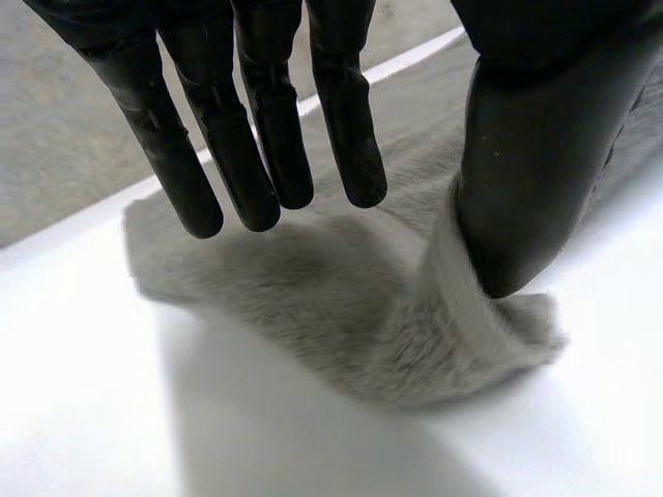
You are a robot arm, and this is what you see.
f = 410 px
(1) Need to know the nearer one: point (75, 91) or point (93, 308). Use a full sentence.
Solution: For point (75, 91) versus point (93, 308), closer to the camera is point (93, 308).
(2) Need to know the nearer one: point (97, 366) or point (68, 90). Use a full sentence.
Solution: For point (97, 366) versus point (68, 90), closer to the camera is point (97, 366).
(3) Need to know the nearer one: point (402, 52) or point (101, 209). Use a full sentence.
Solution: For point (402, 52) versus point (101, 209), closer to the camera is point (101, 209).
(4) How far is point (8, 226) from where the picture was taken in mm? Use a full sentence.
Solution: Measured from the camera, point (8, 226) is 516 millimetres away.
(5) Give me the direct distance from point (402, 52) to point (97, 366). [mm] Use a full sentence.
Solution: In the real scene, point (402, 52) and point (97, 366) are separated by 687 millimetres, point to point.
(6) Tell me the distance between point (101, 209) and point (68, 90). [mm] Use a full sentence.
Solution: Point (68, 90) lies at a distance from point (101, 209) of about 153 millimetres.
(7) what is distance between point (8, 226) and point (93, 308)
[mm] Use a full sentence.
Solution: The real-world distance between point (8, 226) and point (93, 308) is approximately 358 millimetres.
